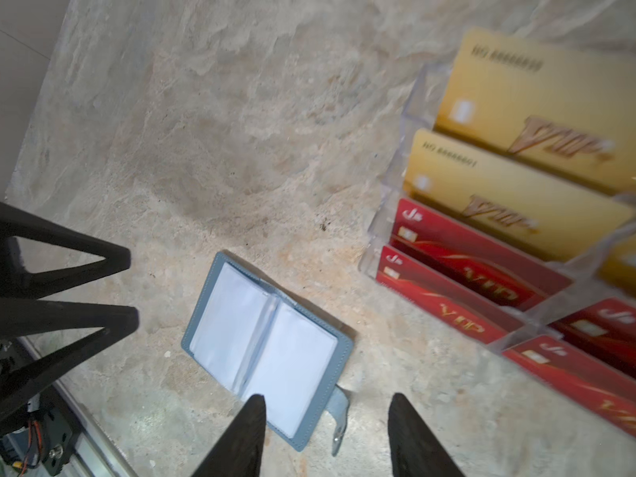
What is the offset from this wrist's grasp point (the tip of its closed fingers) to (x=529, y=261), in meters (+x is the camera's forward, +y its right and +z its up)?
(0.034, 0.099, 0.046)

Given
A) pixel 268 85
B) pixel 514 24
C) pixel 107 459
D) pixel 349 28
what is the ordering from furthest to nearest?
pixel 107 459, pixel 268 85, pixel 349 28, pixel 514 24

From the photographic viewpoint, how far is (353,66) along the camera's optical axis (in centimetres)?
24.8

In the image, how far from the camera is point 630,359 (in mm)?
125

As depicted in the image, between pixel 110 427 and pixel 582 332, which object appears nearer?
pixel 582 332

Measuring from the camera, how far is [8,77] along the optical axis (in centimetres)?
45.0

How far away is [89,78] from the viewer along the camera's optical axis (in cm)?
39.2

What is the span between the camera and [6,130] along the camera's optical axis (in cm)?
46.2

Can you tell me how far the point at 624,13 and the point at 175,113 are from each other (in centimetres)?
39.2

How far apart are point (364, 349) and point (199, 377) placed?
0.176 metres

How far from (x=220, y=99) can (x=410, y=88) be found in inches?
7.78

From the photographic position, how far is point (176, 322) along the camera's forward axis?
11.37 inches

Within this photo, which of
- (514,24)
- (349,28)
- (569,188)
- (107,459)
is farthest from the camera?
(107,459)

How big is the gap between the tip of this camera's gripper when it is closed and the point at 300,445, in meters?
0.167

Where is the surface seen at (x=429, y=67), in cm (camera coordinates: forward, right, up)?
(22.3, 9.0, 12.8)

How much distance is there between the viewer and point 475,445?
17.9cm

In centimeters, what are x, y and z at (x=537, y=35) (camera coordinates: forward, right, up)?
(20.0, 15.7, 13.6)

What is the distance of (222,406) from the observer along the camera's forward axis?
257 millimetres

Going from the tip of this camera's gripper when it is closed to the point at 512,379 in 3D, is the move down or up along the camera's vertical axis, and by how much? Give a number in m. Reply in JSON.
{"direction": "down", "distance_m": 0.034}

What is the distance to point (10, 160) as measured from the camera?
465 millimetres

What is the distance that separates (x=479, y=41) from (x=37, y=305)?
0.216 m

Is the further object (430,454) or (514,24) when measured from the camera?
(514,24)

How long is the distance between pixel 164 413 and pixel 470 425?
0.298 m

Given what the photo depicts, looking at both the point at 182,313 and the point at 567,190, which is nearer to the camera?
the point at 567,190

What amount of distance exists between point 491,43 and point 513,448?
22.3 centimetres

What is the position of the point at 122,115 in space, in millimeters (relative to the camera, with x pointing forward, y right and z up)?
(358, -251, 147)

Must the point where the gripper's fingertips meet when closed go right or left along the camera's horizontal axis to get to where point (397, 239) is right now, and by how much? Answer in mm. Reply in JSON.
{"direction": "right", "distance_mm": 52}
